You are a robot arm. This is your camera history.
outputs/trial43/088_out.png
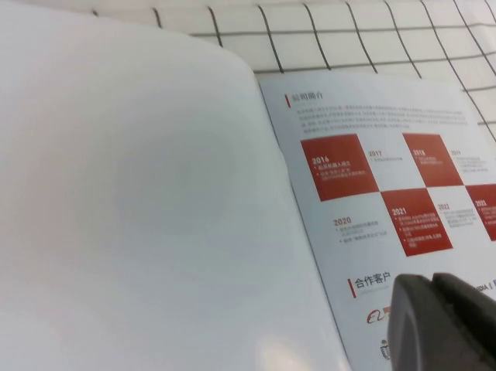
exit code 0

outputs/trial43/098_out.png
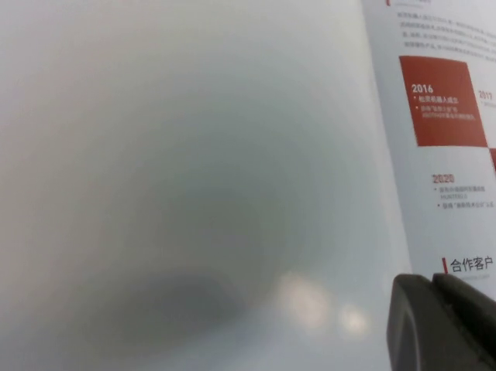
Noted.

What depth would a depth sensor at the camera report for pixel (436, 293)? 9.9 centimeters
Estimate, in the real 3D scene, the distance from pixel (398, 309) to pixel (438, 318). 1.8 centimeters
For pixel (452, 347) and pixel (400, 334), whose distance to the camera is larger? pixel (400, 334)
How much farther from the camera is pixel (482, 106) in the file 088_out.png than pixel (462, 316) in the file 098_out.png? 39.4 centimeters
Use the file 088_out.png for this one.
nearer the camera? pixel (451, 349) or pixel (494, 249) pixel (451, 349)
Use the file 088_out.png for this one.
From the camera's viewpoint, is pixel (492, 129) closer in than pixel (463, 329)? no
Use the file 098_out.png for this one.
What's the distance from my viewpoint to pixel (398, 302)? 10.7 centimeters
